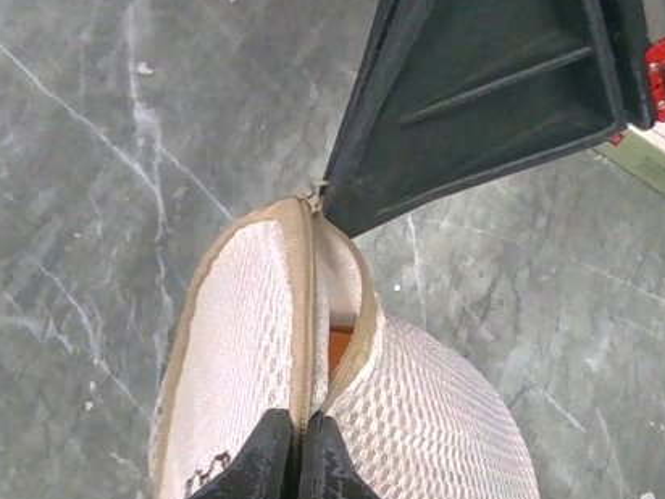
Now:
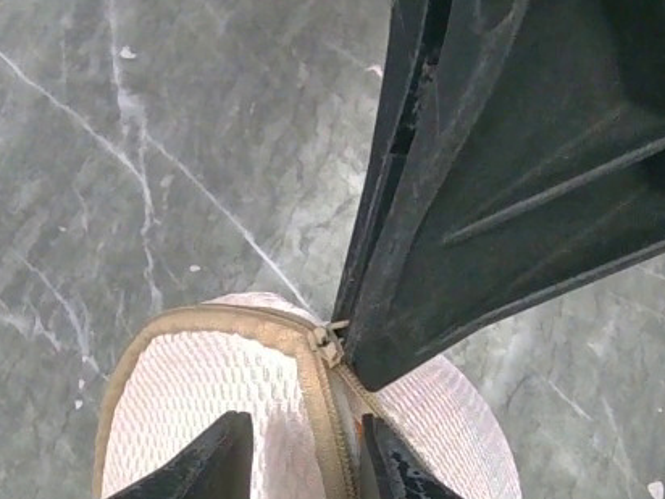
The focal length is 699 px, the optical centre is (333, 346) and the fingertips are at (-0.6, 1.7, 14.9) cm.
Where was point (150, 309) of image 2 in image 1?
[162, 314]
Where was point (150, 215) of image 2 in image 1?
[163, 224]
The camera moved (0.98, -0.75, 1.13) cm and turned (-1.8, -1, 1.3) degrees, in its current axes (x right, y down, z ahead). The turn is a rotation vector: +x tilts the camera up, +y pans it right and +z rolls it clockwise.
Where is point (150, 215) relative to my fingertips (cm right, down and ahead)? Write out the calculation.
In image 1: (163, 224)
Lens distortion: small
With the camera's turn undone = (163, 224) rotated by (1.8, 1, -1.3) degrees = (172, 206)
Parallax in x = 172 − 150 = 22 px
Pixels from centre = 172 − 333 = -161 px
Depth = (focal length × move right − pixels from centre × move ahead) / parallax = (699 × 0.98 − (-161) × 1.13) / 22 = (685.02 − (-181.93)) / 22 = 866.95 / 22 = 39.4 cm
Right of the camera = (x − centre x) × depth / focal length = (150 − 333) × 39.4 / 699 = -10.3 cm
Down from the camera = (y − centre y) × depth / focal length = (215 − 346) × 39.4 / 699 = -7.4 cm
From the fingertips = (right, down, depth) − fingertips = (-10.3, -7.4, 39.4) − (-0.6, 1.7, 14.9) = (-9.7, -9.1, 24.5) cm
Between the fingers? no
